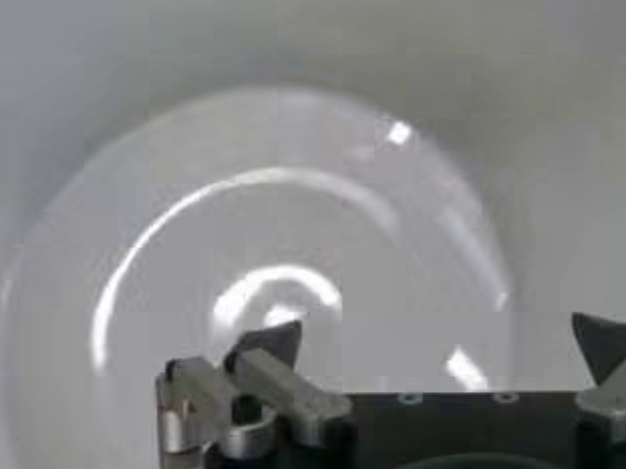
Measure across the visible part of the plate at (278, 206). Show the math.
Actual span ≈ 30.6 cm
Opposite edges: (3, 403), (470, 186)
Span in the image = √((470 - 3)² + (403 - 186)²) = 515 px
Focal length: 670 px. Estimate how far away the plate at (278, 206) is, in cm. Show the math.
Distance = focal length × actual span / span in the image = 670 × 30.6 / 515 = 39.8 cm
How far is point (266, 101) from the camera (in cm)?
40.3
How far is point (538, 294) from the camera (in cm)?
50.6
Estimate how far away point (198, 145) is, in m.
0.40
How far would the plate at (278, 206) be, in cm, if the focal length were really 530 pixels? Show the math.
Distance = focal length × actual span / span in the image = 530 × 30.6 / 515 = 31.5 cm
